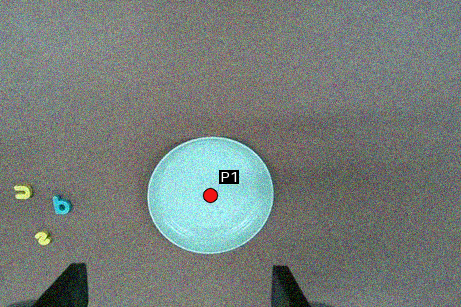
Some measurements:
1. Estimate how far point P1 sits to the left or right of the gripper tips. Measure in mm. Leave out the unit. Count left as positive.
-26
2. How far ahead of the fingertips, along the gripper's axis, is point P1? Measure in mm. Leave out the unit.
349
